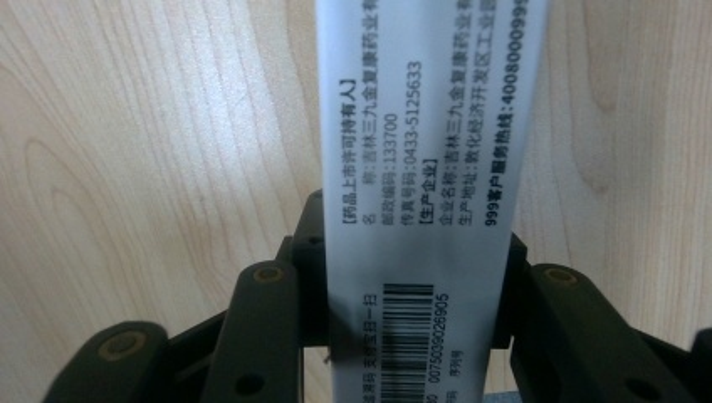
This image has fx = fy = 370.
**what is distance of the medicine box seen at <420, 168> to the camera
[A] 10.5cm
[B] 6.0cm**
B

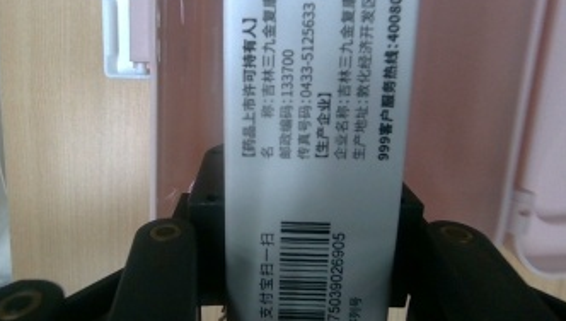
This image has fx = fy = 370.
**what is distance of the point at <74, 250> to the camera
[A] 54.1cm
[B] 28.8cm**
B

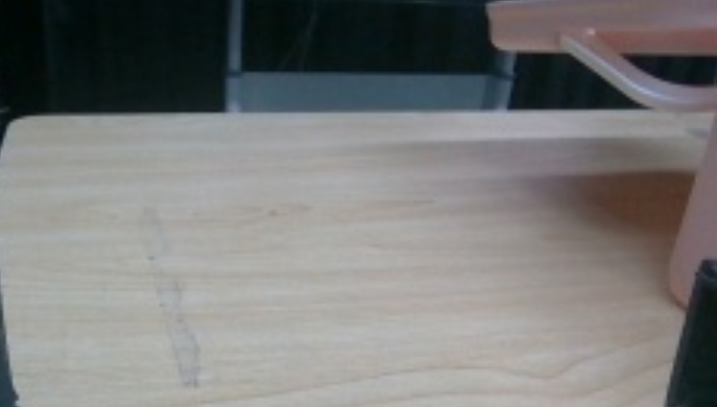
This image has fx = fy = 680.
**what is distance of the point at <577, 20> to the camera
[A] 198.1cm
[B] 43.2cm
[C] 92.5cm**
B

